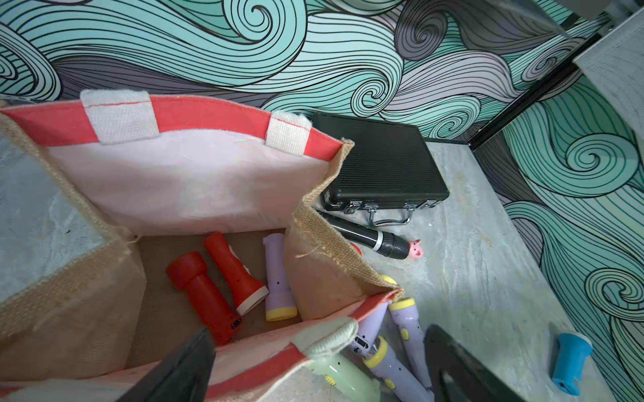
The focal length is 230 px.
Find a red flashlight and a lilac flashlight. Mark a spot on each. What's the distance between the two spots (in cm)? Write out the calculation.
Red flashlight: at (186, 271), depth ≈ 29.9 cm
Lilac flashlight: at (280, 303), depth ≈ 31.5 cm
Gap across the image ≈ 13.0 cm
Depth gap = 31.5 - 29.9 = 1.6 cm
Straight-line distance = sqrt(gap across the image^2 + depth gap^2) = sqrt(13.0^2 + 1.6^2) = 13.1 cm
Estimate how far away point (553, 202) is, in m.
0.62
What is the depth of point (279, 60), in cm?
43.3
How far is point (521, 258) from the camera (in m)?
0.59
